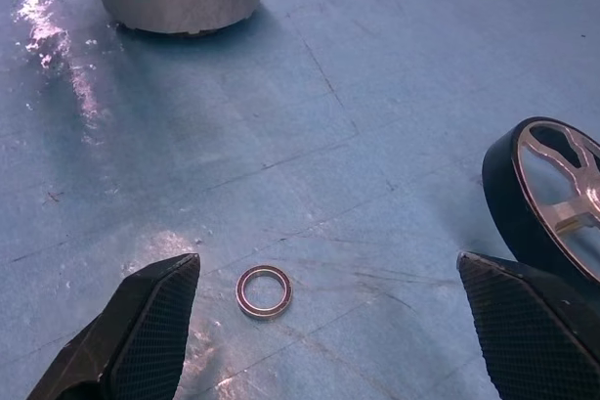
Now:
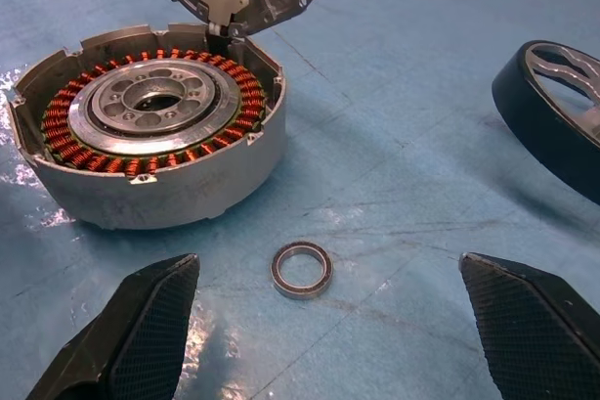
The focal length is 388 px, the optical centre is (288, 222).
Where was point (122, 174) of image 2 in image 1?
moved
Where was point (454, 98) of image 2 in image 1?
[457, 149]
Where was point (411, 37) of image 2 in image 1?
[436, 75]
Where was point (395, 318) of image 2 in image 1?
[334, 354]
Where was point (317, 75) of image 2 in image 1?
[332, 98]
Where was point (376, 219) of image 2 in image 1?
[345, 257]
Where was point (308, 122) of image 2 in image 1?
[310, 146]
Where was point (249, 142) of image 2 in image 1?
moved
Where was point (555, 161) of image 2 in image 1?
[517, 245]
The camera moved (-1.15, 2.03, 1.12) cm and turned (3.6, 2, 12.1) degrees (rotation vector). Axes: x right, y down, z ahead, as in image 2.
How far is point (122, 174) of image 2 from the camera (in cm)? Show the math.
In image 1: it moved, so can't triangulate
Depth by eye ≈ 10.6 cm
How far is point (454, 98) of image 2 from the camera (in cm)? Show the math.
In image 1: (457, 149)
Lens distortion: small
Corrected for the turn = (457, 149) rotated by (-3.6, -2, -12.1) degrees = (423, 143)
Disparity in y = 143 - 98 = 45 px
Pixels from centre = 143 - 222 = -79 px
Depth = (focal length · move down - pixels from centre · move ahead) / disparity = (388 · 2.03 - (-79) · 1.12) / 45 = (787.64 - (-88.48)) / 45 = 876.12 / 45 = 19.5 cm
